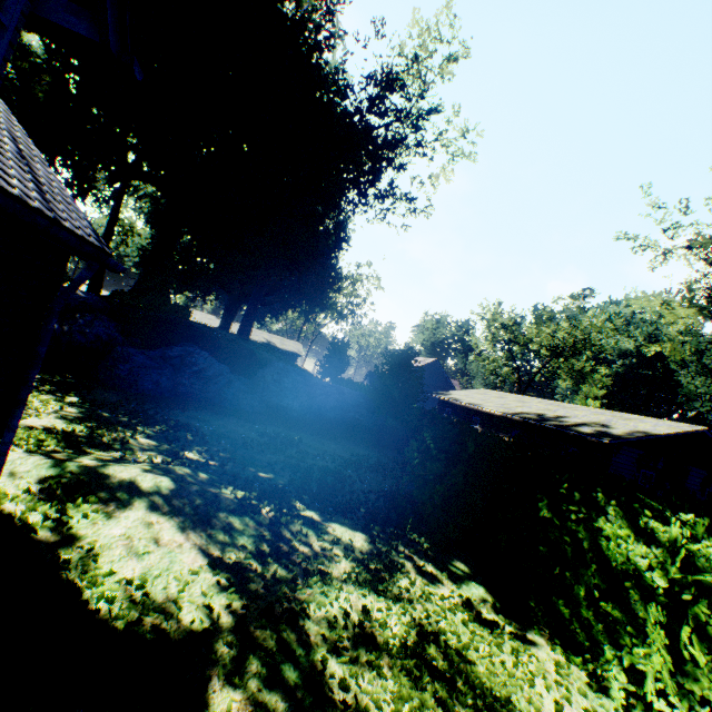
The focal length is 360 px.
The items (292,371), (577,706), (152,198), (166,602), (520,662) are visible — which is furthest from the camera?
(152,198)

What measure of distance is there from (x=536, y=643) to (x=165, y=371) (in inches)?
563

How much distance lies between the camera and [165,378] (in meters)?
14.1

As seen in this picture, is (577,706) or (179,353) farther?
(179,353)

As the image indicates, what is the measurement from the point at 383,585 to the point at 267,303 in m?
46.4

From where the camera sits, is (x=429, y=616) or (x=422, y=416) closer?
(x=429, y=616)

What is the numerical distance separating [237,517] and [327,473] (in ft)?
15.5

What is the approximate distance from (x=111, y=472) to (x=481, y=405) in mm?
27792

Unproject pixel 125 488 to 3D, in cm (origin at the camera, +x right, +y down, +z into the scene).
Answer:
(-337, 194, 520)

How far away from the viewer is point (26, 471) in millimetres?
5035

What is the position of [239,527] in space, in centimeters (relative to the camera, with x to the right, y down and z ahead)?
(-175, 259, 536)

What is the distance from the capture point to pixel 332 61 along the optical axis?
2756cm

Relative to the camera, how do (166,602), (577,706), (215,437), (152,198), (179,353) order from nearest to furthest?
1. (166,602)
2. (577,706)
3. (215,437)
4. (179,353)
5. (152,198)

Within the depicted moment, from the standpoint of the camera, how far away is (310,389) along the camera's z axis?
18.4 meters

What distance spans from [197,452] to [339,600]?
18.5 ft

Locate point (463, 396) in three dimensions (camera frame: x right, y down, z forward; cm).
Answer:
(1048, 396, 3475)

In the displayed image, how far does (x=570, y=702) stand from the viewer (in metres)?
4.11

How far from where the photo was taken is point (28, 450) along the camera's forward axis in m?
5.58

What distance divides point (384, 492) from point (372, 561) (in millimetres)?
4349

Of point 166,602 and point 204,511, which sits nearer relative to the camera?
point 166,602

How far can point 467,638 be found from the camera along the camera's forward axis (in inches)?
187

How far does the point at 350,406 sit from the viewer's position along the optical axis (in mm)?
18234

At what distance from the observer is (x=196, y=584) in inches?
160
